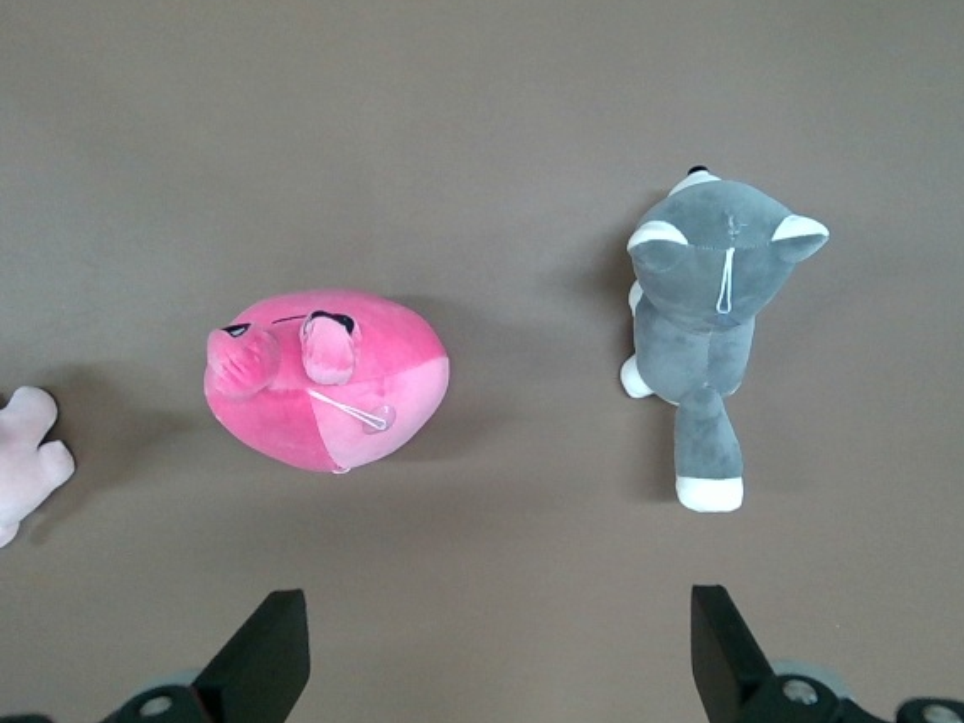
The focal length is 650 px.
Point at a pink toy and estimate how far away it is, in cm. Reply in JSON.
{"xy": [327, 376], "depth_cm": 41.7}
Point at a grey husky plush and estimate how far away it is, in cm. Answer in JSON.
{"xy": [717, 248], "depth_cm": 44.7}
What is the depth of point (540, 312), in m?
0.61
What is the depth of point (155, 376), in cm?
60.3
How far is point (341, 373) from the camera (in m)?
0.42
